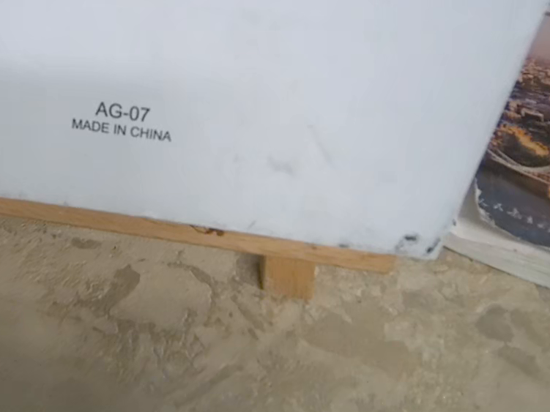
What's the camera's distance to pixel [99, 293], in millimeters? Relative to the camera, pixel [99, 293] sits at a depth of 175 millimeters.
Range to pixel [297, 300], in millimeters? The camera is separated from pixel [297, 300] by 199 millimeters.
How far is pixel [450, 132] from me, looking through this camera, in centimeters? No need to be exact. The z-distance from the camera to pixel [450, 132] is 13 centimeters.
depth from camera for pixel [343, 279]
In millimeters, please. The distance between the lens and pixel [343, 279] is 209 millimeters.
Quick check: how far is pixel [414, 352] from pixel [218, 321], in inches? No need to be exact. Measured in 3D, the distance from pixel [414, 352] to pixel [218, 321] is 3 inches.
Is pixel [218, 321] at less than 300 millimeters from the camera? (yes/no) Yes
